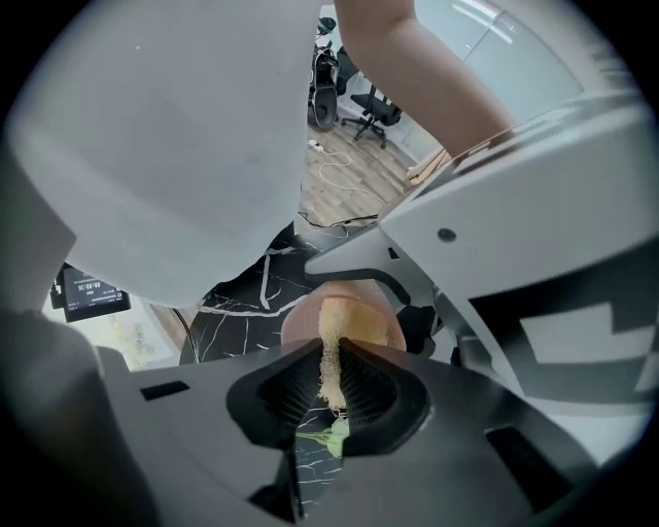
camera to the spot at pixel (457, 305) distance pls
About 4.6 centimetres
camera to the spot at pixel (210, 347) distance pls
About 21.0 centimetres
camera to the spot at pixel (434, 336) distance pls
About 7.4 centimetres
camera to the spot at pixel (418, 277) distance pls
About 6.7 centimetres
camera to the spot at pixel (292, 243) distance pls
About 30.6 centimetres
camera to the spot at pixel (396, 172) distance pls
About 174.4 centimetres
